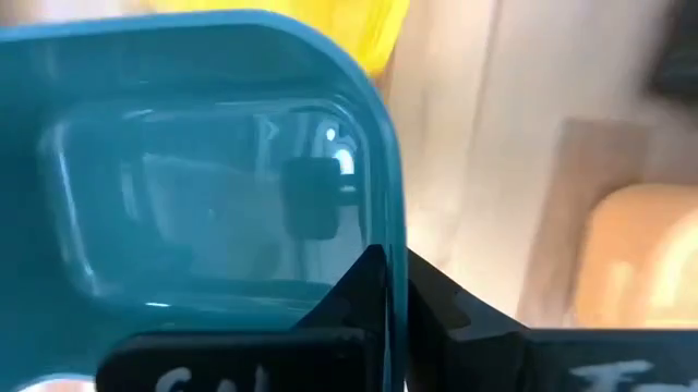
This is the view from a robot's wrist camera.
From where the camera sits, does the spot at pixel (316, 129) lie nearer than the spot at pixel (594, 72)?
yes
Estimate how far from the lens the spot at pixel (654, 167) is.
18.9 centimetres
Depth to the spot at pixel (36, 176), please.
15.7 centimetres
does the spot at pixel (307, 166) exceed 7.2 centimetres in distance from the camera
yes
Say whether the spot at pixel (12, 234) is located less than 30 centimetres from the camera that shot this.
yes
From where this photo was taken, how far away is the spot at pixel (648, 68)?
17.6 centimetres
